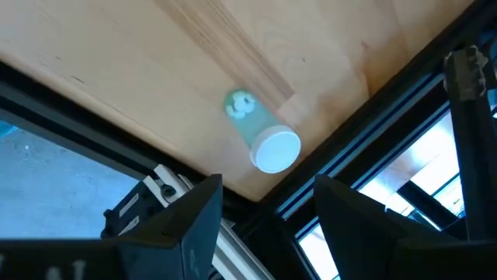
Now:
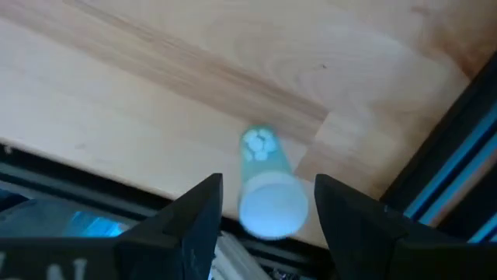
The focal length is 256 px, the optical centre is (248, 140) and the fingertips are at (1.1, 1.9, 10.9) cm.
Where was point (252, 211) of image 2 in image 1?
[265, 155]
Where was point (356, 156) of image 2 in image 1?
[297, 130]
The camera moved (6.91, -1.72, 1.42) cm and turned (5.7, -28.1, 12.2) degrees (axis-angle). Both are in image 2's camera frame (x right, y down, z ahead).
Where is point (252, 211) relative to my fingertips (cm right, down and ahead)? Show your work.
In image 1: (265, 155)
Lens distortion: small
With the camera's turn undone = (265, 155) rotated by (-5.7, 28.1, -12.2) degrees = (414, 166)
Parallax in x = 414 - 252 = 162 px
Pixels from centre = 414 - 248 = 166 px
Depth = (focal length × move right - pixels from centre × move ahead) / parallax = (256 × 6.91 - 166 × 1.42) / 162 = (1768.96 - 235.72) / 162 = 1533.24 / 162 = 9.5 cm
Right of the camera = (x - centre x) × depth / focal length = (252 - 248) × 9.5 / 256 = 0.1 cm
Down from the camera = (y - centre y) × depth / focal length = (211 - 140) × 9.5 / 256 = 2.6 cm
Offset = (right, down, depth) - fingertips = (0.1, 2.6, 9.5) - (1.1, 1.9, 10.9) = (-1.0, 0.7, -1.4) cm
Between the fingers? yes
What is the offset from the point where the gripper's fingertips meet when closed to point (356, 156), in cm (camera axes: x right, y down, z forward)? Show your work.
In image 1: (297, 130)
Lens distortion: small
With the camera's turn undone = (297, 130) rotated by (-5.7, 28.1, -12.2) degrees = (452, 128)
Parallax in x = 452 - 356 = 96 px
Pixels from centre = 452 - 248 = 204 px
Depth = (focal length × move right - pixels from centre × move ahead) / parallax = (256 × 6.91 - 204 × 1.42) / 96 = (1768.96 - 289.68) / 96 = 1479.28 / 96 = 15.4 cm
Right of the camera = (x - centre x) × depth / focal length = (356 - 248) × 15.4 / 256 = 6.5 cm
Down from the camera = (y - centre y) × depth / focal length = (156 - 140) × 15.4 / 256 = 1.0 cm
Offset = (right, down, depth) - fingertips = (6.5, 1.0, 15.4) - (1.1, 1.9, 10.9) = (5.4, -0.9, 4.5) cm
Between the fingers? no
